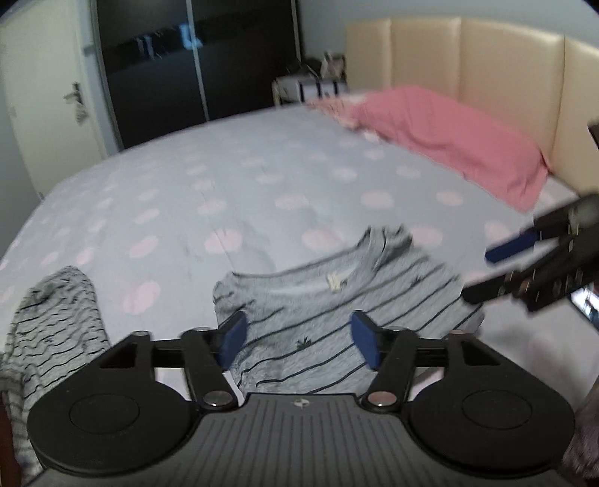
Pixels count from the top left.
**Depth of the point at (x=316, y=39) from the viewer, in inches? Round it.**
67 inches.

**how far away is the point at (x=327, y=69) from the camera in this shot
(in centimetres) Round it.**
160 centimetres.

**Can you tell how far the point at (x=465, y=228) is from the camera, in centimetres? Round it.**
46 centimetres.

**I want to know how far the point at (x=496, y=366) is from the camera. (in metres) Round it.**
0.06 metres.

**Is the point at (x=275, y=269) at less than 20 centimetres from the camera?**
No.

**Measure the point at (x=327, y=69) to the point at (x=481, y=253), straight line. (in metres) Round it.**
1.71 metres.

